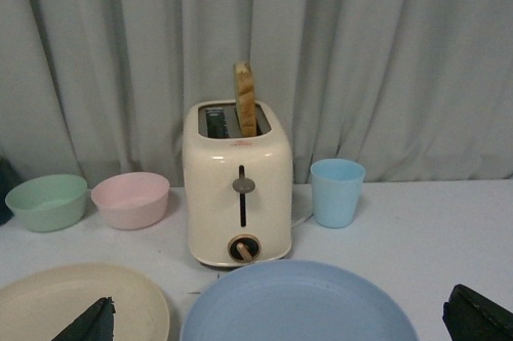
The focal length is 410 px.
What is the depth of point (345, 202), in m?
0.579
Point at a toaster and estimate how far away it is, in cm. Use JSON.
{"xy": [237, 177], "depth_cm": 45.5}
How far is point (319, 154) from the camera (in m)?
0.656
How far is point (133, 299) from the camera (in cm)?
45.7
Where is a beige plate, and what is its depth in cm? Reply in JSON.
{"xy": [5, 329], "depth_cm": 42.8}
